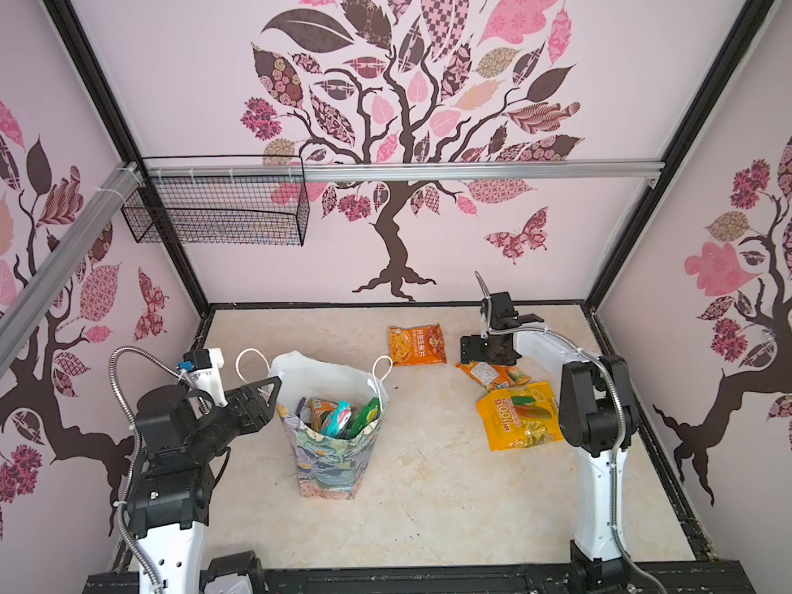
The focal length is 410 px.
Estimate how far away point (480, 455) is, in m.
0.937
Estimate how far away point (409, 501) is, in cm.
87.0
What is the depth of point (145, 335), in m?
0.974
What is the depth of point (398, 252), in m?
1.150
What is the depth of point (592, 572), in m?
0.651
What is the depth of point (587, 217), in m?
1.093
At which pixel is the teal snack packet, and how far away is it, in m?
(340, 423), 0.739 m
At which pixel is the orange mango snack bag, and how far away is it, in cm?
(320, 408), 90.5 cm
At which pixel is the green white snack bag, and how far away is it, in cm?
(371, 411), 77.2 cm
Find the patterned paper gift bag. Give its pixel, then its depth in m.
(332, 416), 0.738 m
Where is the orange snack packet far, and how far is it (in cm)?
(422, 345), 110.8 cm
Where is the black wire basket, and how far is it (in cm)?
(197, 212), 122.7 cm
